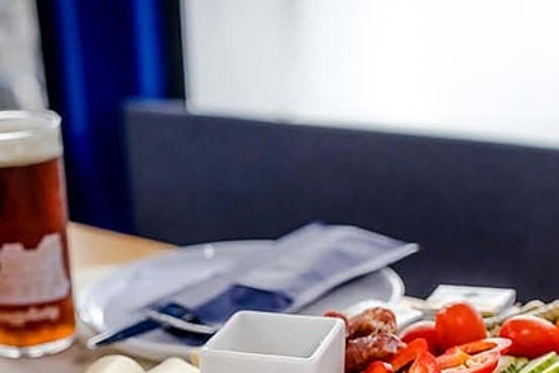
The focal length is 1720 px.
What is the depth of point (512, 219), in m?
1.346
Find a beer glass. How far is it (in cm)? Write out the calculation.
Location: (15, 226)
Endpoints: (0, 111), (37, 357)
Size in pixels = √((37 - 0)² + (357 - 111)²) = 249 px
Physical size ≈ 14.5 cm
Distance from the camera = focal length · physical size / size in pixels = 1720 · 14.5 / 249 = 100.2 cm
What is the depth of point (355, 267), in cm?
106.4
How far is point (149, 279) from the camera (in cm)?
111.9
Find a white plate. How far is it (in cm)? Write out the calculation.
Location: (194, 267)
Endpoints: (76, 300), (400, 279)
Size in pixels = √((400 - 76)² + (300 - 279)²) = 325 px
Physical size ≈ 20.6 cm
Distance from the camera = focal length · physical size / size in pixels = 1720 · 20.6 / 325 = 109.0 cm
